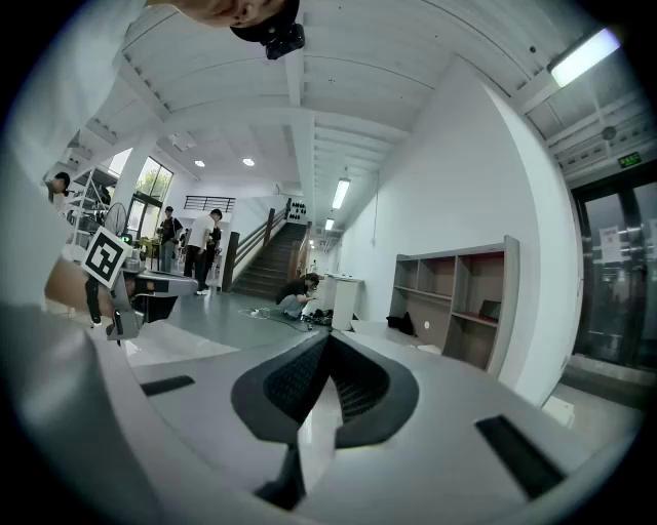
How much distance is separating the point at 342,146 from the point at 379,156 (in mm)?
597

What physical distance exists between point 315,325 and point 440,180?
2280 millimetres

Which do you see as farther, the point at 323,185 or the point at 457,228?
the point at 323,185

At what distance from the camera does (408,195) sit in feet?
4.71

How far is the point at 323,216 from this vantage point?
487.3cm

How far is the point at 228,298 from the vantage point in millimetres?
2599

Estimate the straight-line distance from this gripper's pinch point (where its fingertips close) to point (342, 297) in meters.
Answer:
2.16

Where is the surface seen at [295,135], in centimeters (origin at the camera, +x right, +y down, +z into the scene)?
(-46.7, -152.1, 165.6)

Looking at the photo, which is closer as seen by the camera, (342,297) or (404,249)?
(404,249)

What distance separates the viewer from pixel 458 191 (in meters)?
0.78

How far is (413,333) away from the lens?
3.377ft

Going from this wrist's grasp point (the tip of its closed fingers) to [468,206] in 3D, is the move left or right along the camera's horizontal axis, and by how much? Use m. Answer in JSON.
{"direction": "right", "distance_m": 0.790}

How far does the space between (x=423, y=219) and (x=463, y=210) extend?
0.42 meters

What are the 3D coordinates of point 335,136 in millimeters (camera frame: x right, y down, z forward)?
(47, -1693, 1895)

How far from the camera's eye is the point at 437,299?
851 millimetres

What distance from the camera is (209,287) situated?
294.8cm

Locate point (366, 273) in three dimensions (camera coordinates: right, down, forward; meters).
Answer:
(0.563, 0.287, 2.437)

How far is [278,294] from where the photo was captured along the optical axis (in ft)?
7.84

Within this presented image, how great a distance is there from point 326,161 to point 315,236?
2525 mm

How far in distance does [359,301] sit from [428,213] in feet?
6.17

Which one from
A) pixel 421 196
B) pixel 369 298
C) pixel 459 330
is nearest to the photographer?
pixel 459 330

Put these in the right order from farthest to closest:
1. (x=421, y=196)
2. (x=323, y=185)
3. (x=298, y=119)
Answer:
(x=323, y=185) > (x=298, y=119) > (x=421, y=196)

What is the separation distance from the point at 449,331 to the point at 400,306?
62.3cm

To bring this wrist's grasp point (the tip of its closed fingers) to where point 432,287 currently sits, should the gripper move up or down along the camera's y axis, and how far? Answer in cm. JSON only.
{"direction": "down", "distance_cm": 16.4}

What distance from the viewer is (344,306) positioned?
2171mm

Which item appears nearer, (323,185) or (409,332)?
(409,332)

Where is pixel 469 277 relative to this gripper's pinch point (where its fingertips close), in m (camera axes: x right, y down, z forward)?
(0.708, 0.059, 0.526)
